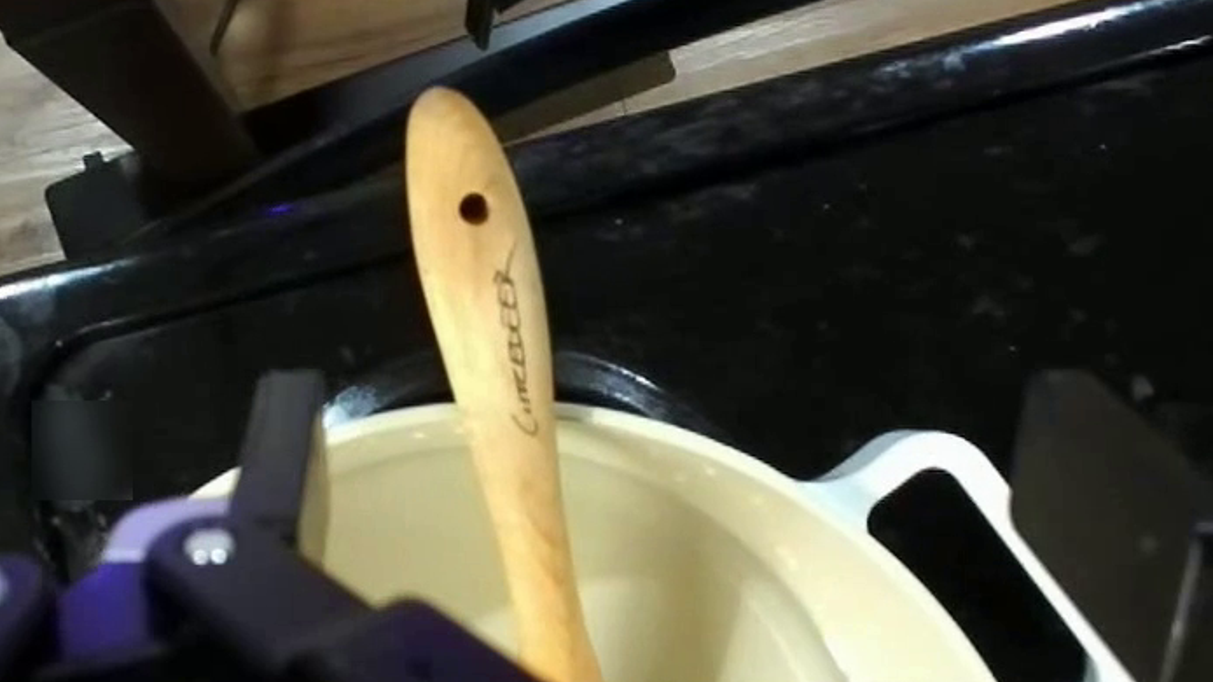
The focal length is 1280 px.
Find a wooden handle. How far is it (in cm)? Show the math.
Location: (476, 266)
Endpoints: (461, 413), (553, 392)
Apparent span = √((553 − 461)² + (413 − 392)²) = 94 px
Real span ≈ 1.9 cm
Distance from the camera = focal length × real span ÷ apparent span = 1280 × 1.9 ÷ 94 = 25.9 cm
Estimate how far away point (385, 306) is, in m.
0.399
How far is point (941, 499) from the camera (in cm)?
29.5
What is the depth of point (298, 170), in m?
0.462
